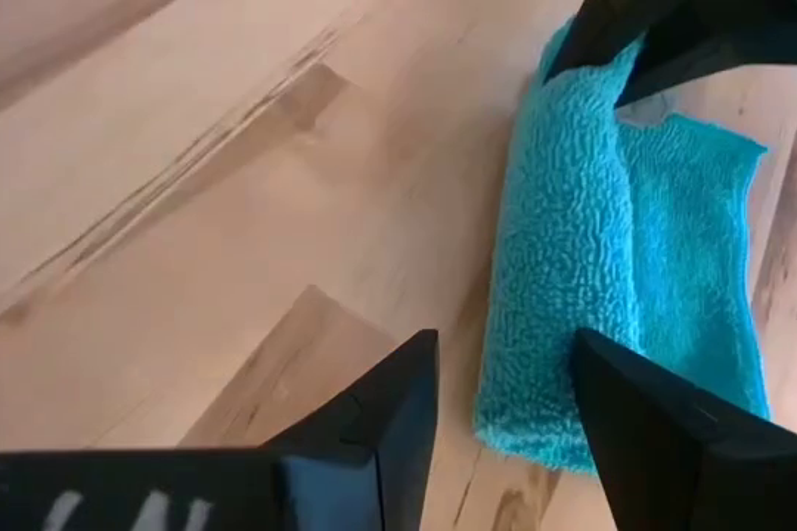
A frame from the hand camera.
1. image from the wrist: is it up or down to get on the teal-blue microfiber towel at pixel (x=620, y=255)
up
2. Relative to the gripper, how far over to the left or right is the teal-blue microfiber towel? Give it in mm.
27 millimeters right
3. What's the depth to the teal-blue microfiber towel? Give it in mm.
117 millimeters
